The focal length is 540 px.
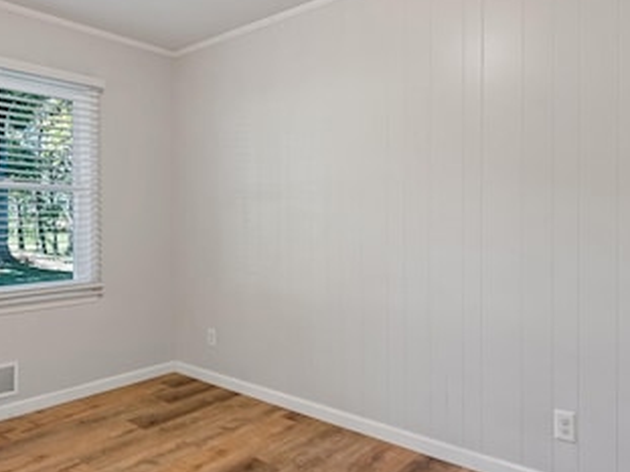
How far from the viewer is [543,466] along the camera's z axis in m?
2.70

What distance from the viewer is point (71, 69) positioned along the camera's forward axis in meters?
3.29

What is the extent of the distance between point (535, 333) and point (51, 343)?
8.97ft

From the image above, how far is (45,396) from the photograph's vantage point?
3166mm

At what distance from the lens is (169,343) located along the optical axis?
4099mm

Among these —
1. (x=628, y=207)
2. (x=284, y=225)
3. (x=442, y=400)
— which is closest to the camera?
(x=628, y=207)

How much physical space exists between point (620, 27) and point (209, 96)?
2420mm

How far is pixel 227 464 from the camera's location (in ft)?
8.76

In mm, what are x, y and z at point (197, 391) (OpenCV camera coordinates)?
(-855, 1098, 3693)

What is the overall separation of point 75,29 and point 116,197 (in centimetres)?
117

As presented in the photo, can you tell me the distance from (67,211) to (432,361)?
2434 mm

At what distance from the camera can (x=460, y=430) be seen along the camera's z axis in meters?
2.91

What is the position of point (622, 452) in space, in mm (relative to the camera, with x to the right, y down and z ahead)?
(1206, 887, 2535)

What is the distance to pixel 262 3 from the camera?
326 centimetres

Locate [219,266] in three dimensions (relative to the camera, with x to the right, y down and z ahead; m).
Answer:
(-0.73, 0.22, 3.86)

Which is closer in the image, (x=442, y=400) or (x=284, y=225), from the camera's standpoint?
(x=442, y=400)

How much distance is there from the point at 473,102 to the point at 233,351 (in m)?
2.22

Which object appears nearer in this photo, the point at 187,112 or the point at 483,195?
the point at 483,195

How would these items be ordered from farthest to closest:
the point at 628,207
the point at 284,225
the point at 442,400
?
the point at 284,225
the point at 442,400
the point at 628,207

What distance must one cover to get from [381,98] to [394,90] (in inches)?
3.1

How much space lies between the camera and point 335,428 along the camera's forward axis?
10.7ft

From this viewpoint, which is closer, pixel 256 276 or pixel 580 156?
pixel 580 156

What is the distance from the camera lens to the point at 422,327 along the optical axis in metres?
3.01
